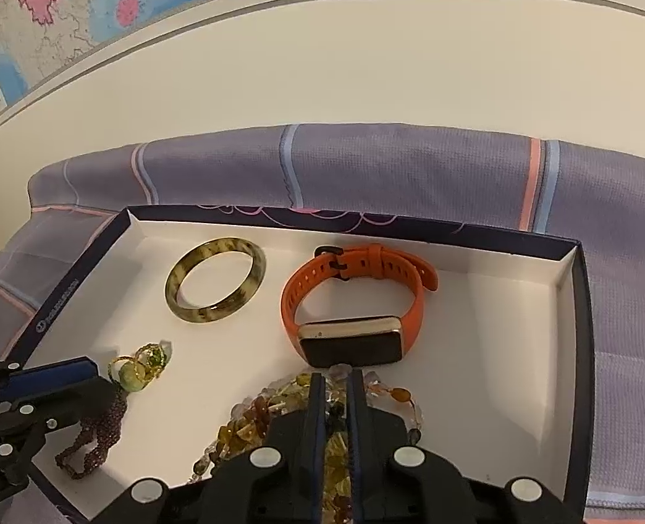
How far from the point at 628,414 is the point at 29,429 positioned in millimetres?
256

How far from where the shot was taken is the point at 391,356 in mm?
153

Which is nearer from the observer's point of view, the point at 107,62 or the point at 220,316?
the point at 220,316

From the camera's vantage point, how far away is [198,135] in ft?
0.998

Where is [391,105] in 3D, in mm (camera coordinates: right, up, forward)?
(44, 102, 228)

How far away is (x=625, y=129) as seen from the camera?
0.163 metres

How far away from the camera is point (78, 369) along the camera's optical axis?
6.29 inches

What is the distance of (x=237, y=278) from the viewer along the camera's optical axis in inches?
8.54

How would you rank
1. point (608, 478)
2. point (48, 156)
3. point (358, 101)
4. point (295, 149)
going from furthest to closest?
point (48, 156) → point (295, 149) → point (358, 101) → point (608, 478)

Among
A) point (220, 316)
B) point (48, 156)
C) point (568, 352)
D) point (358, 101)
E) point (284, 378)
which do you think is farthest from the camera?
point (48, 156)

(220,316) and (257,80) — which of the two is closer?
(220,316)

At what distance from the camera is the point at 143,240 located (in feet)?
0.895

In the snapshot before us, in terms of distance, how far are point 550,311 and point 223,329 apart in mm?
166

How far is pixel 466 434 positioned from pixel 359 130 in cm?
19.4

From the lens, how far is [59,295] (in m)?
0.217

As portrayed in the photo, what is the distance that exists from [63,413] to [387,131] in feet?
0.791

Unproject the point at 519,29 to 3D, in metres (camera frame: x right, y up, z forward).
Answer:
(0.106, 0.131, 0.160)

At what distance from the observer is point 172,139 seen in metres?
0.315

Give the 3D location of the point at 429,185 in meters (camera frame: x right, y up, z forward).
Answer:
(0.067, 0.049, 0.228)

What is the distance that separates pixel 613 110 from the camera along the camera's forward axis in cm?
16.1

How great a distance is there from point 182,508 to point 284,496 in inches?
0.89

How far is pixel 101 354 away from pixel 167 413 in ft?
0.240

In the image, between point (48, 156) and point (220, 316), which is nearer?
point (220, 316)
